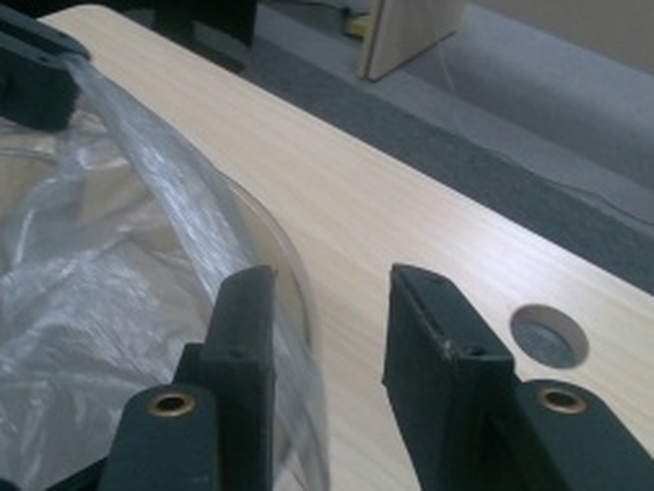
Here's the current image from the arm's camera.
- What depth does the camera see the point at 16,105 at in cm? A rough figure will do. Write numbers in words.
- seventeen centimetres
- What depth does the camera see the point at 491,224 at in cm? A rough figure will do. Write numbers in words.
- forty-four centimetres
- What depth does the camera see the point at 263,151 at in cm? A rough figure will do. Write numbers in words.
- forty-five centimetres
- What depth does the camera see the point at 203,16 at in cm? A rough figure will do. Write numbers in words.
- one hundred sixty-two centimetres
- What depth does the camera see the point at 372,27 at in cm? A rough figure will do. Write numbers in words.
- one hundred seventy-one centimetres
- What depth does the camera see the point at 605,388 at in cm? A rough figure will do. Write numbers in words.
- thirty-five centimetres
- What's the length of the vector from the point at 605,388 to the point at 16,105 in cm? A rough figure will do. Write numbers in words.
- thirty-four centimetres
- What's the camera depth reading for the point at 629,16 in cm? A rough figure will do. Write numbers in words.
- one hundred thirty-seven centimetres
